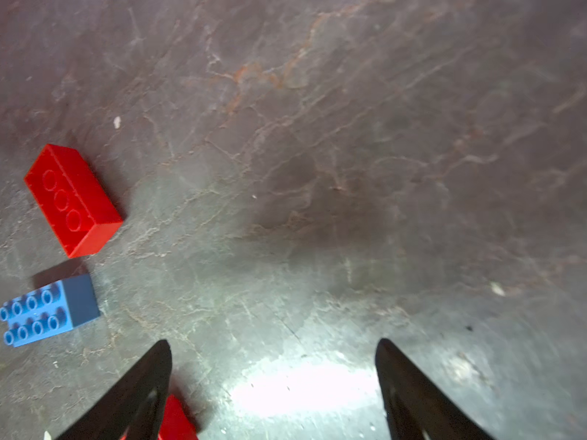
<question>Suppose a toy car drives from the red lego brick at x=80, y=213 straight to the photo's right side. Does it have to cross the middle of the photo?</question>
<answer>Yes</answer>
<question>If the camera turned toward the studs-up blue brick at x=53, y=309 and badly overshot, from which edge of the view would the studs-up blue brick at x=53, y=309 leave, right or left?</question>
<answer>Right</answer>
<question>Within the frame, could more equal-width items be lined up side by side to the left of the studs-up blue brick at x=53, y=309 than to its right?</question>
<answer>No</answer>
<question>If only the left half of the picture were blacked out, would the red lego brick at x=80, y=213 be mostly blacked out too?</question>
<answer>Yes</answer>
